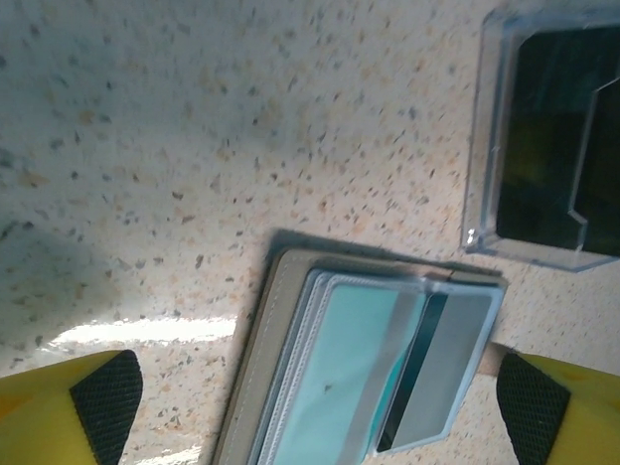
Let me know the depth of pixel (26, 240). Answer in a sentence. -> It's roughly 9.4cm from the lens.
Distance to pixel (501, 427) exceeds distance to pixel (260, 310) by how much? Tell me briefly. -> Looks like 16.1cm.
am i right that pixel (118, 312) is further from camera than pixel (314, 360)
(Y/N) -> N
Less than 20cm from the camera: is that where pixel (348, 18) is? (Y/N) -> Y
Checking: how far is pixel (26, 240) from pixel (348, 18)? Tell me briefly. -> 11.2cm
